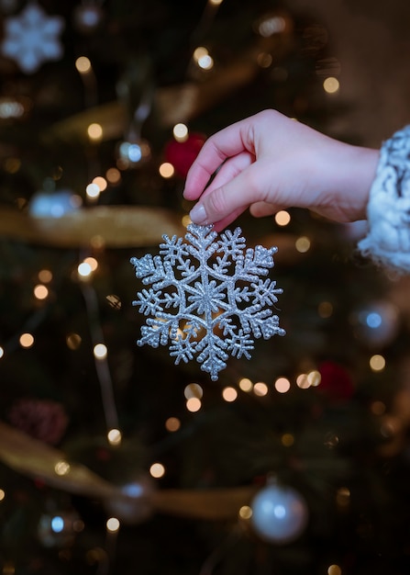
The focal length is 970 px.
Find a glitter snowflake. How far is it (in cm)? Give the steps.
Pixel: (206, 298)
Opposite edges: (138, 292), (274, 303)
Span in pixels = √((274 − 138)² + (303 − 292)²) = 136 px
True span ≈ 9.5 cm
Depth = focal length × true span / span in pixels = 970 × 9.5 / 136 = 67.8 cm
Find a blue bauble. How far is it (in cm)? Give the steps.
Pixel: (279, 513)
Opposite edges: (265, 487), (292, 540)
Span in pixels = √((292 − 265)² + (540 − 487)²) = 59 px
True span ≈ 6.5 cm
Depth = focal length × true span / span in pixels = 970 × 6.5 / 59 = 106.9 cm
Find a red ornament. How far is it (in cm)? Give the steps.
Pixel: (183, 152)
Opposite edges: (172, 164), (200, 134)
Span in pixels = √((200 − 172)² + (164 − 134)²) = 41 px
True span ≈ 4.3 cm
Depth = focal length × true span / span in pixels = 970 × 4.3 / 41 = 101.7 cm
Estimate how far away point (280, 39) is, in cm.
113.4
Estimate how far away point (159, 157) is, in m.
1.078
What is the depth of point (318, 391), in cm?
120.3
